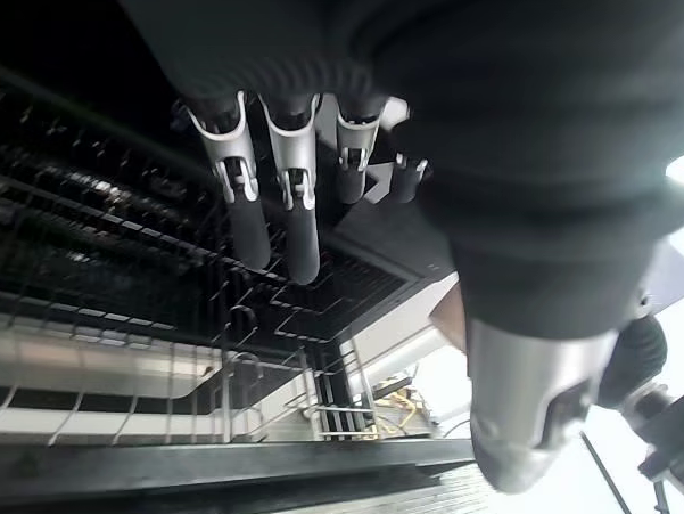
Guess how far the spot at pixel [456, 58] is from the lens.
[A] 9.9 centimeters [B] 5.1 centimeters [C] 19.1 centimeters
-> B
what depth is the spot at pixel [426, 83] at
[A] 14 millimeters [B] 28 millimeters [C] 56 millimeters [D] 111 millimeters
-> C
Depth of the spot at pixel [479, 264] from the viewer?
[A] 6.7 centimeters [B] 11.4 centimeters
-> A
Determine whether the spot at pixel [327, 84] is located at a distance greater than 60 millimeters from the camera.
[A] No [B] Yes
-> B
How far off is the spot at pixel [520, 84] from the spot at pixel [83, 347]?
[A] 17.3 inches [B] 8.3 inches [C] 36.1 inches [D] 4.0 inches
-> A
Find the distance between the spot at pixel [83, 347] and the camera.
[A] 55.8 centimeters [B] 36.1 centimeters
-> B
